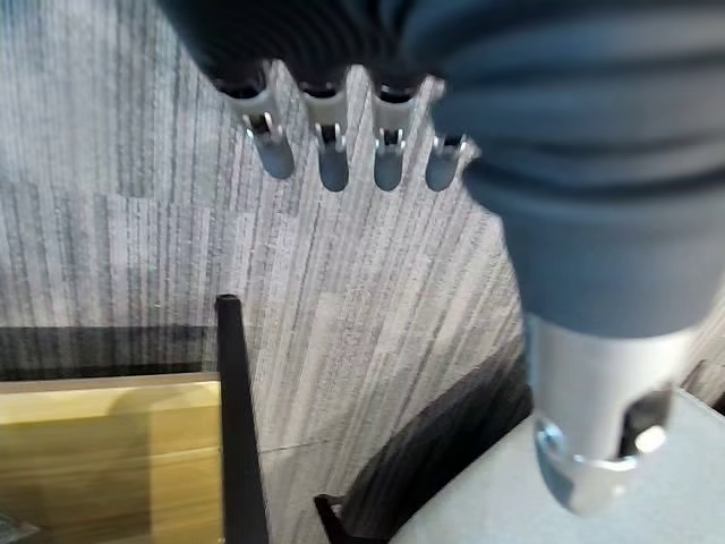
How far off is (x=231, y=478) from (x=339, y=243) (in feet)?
0.961

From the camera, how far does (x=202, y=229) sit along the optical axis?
370 mm

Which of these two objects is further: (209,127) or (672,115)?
(209,127)

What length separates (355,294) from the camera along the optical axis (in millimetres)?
505

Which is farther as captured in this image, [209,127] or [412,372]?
[412,372]

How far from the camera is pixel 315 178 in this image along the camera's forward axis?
15.81 inches

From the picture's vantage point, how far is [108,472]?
330 mm

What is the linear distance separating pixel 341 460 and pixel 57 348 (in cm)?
50.6

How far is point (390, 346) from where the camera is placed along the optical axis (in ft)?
1.940

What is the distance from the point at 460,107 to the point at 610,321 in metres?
0.046

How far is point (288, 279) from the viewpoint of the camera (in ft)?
1.460

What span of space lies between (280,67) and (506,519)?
618 mm

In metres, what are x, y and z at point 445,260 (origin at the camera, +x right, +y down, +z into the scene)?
(0.119, -0.049, 0.548)

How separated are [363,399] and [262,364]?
215mm

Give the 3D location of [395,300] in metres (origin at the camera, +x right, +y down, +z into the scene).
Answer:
(0.041, 0.014, 0.546)

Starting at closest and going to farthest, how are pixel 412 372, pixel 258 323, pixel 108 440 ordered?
pixel 108 440 → pixel 258 323 → pixel 412 372

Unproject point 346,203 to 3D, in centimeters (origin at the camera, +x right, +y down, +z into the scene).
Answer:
(-2.9, -10.8, 43.3)

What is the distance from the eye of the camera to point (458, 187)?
49.1cm

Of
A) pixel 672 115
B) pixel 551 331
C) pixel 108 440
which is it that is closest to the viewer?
pixel 672 115

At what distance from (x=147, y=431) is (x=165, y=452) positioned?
3.3cm

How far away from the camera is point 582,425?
0.267 feet

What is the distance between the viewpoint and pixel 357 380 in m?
0.598

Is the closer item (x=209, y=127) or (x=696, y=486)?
(x=209, y=127)
